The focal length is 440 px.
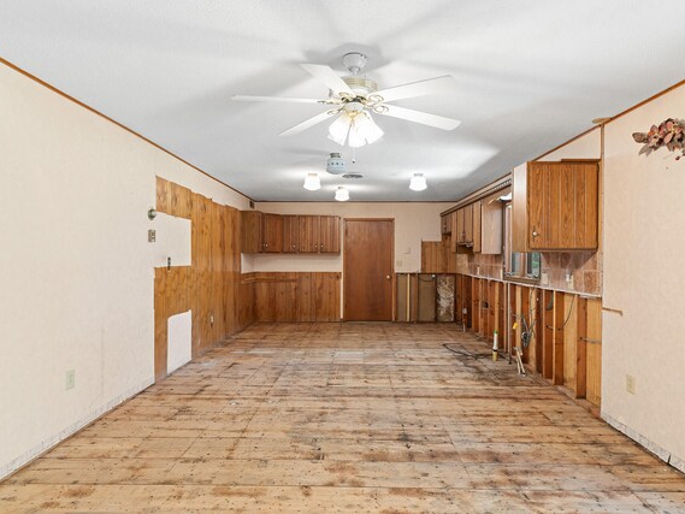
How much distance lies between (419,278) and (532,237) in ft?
15.0

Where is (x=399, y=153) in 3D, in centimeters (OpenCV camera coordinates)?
(56, -102, 429)

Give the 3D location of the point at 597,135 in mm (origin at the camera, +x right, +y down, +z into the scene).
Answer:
(2008, -956, 3359)

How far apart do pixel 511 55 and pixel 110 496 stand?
3041 mm

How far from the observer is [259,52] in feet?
7.23

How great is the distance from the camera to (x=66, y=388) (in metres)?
2.93

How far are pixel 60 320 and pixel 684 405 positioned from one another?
3797 mm

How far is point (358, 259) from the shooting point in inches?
315

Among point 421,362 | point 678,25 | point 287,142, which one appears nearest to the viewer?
point 678,25

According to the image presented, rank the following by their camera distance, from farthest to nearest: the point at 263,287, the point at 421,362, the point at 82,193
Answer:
the point at 263,287
the point at 421,362
the point at 82,193

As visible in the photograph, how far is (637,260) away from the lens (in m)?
2.85

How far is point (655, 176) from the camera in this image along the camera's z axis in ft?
8.80

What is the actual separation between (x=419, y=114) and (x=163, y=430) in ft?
8.86

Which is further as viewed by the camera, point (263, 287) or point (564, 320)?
point (263, 287)

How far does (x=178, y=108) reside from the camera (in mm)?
3108

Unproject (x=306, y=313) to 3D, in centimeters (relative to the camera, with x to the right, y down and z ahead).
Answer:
(-65, 103, 798)

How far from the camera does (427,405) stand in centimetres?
355

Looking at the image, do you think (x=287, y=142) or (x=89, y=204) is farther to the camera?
(x=287, y=142)

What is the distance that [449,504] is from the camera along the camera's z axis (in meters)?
2.15

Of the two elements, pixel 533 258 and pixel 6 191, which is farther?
pixel 533 258

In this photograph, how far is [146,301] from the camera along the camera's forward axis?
3972 millimetres

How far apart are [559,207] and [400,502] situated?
96.6 inches

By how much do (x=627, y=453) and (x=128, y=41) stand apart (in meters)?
3.65
